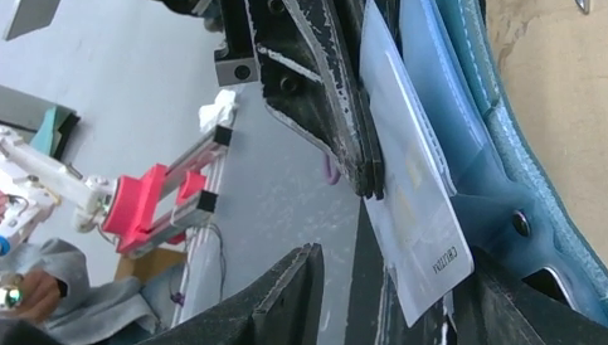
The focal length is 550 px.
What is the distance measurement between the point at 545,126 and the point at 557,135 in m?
0.013

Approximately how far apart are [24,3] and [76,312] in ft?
2.268

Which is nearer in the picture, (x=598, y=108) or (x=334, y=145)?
(x=334, y=145)

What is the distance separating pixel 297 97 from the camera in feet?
0.655

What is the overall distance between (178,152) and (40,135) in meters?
0.627

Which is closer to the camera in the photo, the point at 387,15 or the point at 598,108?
the point at 387,15

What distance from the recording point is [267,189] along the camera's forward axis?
688 mm

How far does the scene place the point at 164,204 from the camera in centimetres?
105.7

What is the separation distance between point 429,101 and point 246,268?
554 millimetres

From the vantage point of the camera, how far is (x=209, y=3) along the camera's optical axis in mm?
1790

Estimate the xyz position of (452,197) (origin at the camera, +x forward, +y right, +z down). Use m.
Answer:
(0.114, 0.032, 0.005)

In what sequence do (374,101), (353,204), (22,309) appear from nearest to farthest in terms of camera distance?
(374,101)
(353,204)
(22,309)

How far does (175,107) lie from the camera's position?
3.089 meters

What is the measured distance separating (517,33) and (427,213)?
294 millimetres

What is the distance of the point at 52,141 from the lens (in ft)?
9.184

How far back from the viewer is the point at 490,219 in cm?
11.8

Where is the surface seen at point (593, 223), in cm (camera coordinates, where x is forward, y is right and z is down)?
(27.1, 15.2, 2.8)

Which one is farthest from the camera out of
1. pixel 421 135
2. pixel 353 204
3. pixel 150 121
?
pixel 150 121

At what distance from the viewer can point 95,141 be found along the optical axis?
2940 mm

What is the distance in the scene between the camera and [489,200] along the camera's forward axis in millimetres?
117

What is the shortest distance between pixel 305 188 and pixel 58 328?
0.745 m

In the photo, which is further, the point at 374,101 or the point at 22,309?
the point at 22,309

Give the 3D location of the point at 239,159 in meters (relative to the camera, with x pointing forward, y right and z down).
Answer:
(0.823, -0.090, -0.021)
